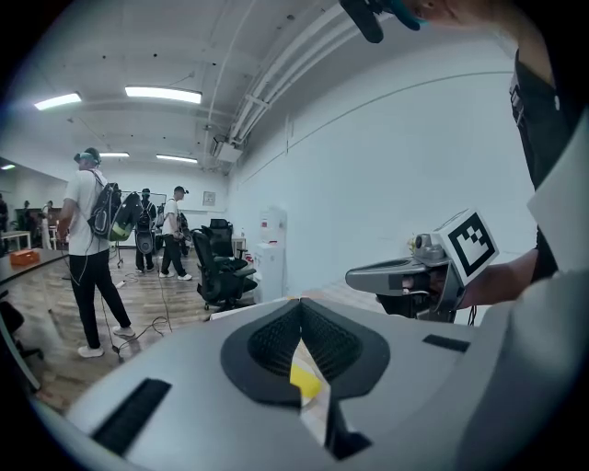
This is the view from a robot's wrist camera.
The camera sees pixel (x=276, y=128) at a depth of 1.99 meters.
The depth of pixel (x=328, y=179) is 1.19 meters.
Pixel (x=279, y=241) is at a depth of 1.63 meters.
Between pixel (x=337, y=243) and pixel (x=237, y=237), the one more in the foreground is pixel (x=337, y=243).
Measured from the camera, pixel (x=202, y=291) is 1.10 meters away.
Measured in 3D, the distance from pixel (x=237, y=237) to pixel (x=276, y=128) is 2.27 meters.
